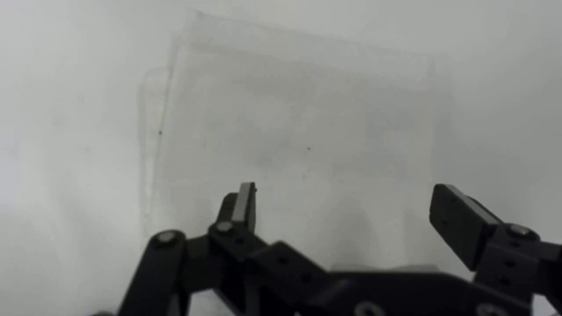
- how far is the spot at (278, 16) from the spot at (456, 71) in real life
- 11.7 centimeters
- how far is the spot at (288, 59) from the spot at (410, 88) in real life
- 7.9 centimeters
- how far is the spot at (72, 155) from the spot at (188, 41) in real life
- 11.1 centimeters
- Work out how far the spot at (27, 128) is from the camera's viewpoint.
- 21.9 centimeters
